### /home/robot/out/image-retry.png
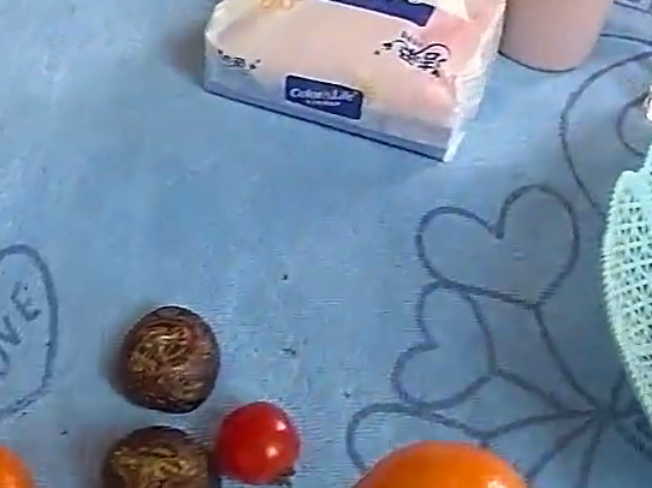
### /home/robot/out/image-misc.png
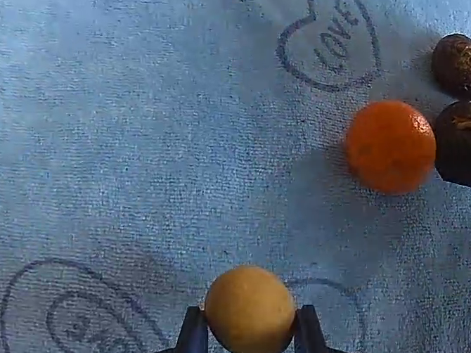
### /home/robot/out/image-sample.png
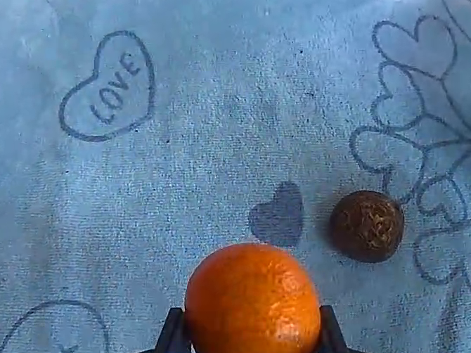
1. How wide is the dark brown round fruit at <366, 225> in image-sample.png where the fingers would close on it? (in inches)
1.6 inches
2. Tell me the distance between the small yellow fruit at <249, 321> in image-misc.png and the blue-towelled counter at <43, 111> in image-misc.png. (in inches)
5.3 inches
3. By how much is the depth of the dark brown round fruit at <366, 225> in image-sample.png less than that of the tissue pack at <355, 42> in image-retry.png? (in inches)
3.6 inches
